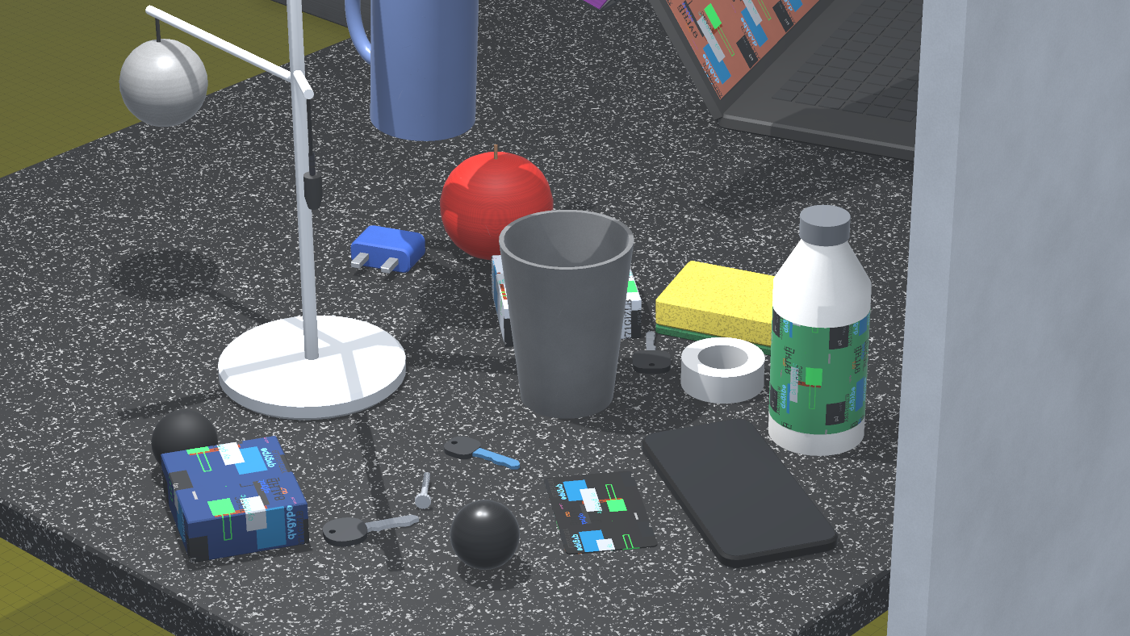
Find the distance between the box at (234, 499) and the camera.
1.69 m.
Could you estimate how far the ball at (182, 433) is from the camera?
1.74 m.
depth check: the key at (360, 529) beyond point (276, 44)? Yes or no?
No.
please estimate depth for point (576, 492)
1.75 m.
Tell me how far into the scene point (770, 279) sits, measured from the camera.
1.94 m.
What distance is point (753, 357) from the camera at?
1.86 m.
